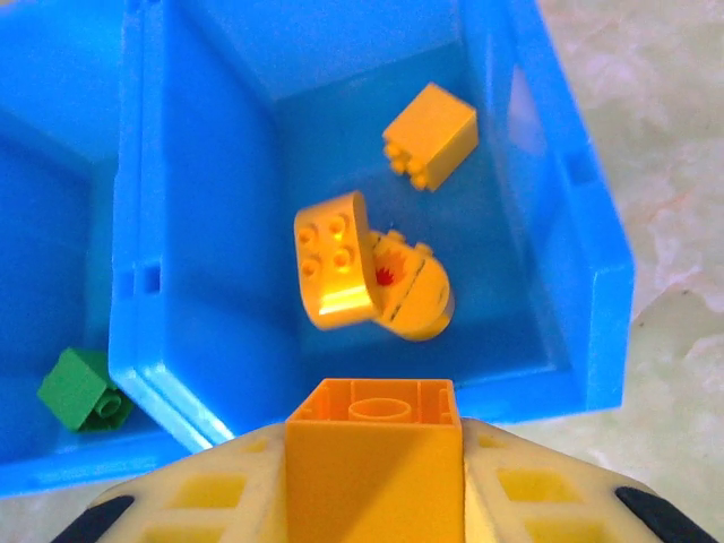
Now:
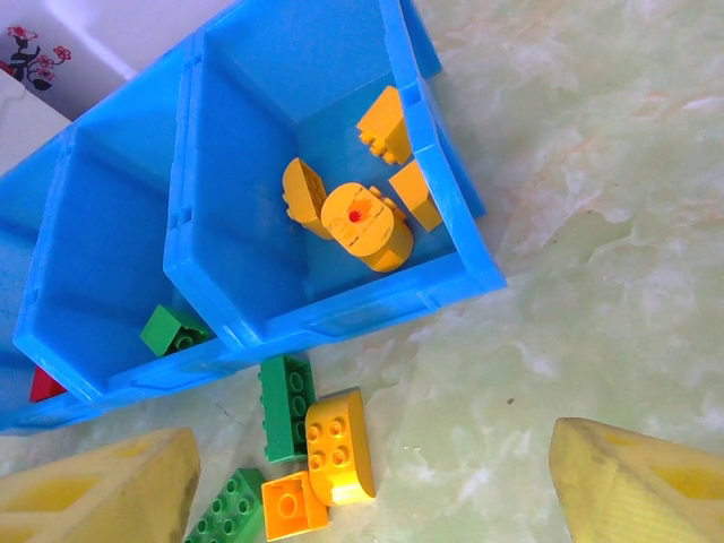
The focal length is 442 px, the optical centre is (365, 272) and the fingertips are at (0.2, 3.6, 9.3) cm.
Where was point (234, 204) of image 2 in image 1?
[215, 244]
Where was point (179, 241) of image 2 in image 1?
[138, 327]
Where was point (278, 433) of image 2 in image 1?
out of view
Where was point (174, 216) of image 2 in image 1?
[127, 275]
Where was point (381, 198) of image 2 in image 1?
[411, 244]
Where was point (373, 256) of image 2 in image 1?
[422, 328]
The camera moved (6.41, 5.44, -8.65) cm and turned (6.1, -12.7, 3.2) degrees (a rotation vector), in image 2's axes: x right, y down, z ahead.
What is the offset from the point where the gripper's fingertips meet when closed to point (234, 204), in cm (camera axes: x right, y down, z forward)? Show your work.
In image 1: (215, 244)
Lens distortion: small
With the camera's turn undone = (215, 244) rotated by (-6.1, 12.7, -3.2) degrees = (318, 297)
Shift in y = 297 − 204 = 93 px
Pixels from centre = 297 − 272 = 25 px
Depth = (focal length × move down − pixels from centre × move ahead) ÷ shift = (442 × 5.44 − 25 × (-8.65)) ÷ 93 = (2404.48 − (-216.25)) ÷ 93 = 2620.73 ÷ 93 = 28.2 cm
Right of the camera = (x − centre x) × depth ÷ focal length = (234 − 365) × 28.2 ÷ 442 = -8.4 cm
Down from the camera = (y − centre y) × depth ÷ focal length = (204 − 272) × 28.2 ÷ 442 = -4.3 cm
From the fingertips = (right, down, depth) − fingertips = (-8.4, -4.3, 28.2) − (0.2, 3.6, 9.3) = (-8.6, -7.9, 18.9) cm
Is that point where the fingertips would close? no
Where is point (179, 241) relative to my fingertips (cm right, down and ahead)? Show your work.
In image 1: (138, 327)
Lens distortion: small
With the camera's turn undone = (138, 327) rotated by (-6.1, 12.7, -3.2) degrees = (252, 378)
Shift in y = 378 − 241 = 137 px
Pixels from centre = 378 − 272 = 106 px
Depth = (focal length × move down − pixels from centre × move ahead) ÷ shift = (442 × 5.44 − 106 × (-8.65)) ÷ 137 = (2404.48 − (-916.9)) ÷ 137 = 3321.38 ÷ 137 = 24.2 cm
Right of the camera = (x − centre x) × depth ÷ focal length = (179 − 365) × 24.2 ÷ 442 = -10.2 cm
Down from the camera = (y − centre y) × depth ÷ focal length = (241 − 272) × 24.2 ÷ 442 = -1.7 cm
From the fingertips = (right, down, depth) − fingertips = (-10.2, -1.7, 24.2) − (0.2, 3.6, 9.3) = (-10.4, -5.3, 14.9) cm
Is that point where the fingertips would close? no
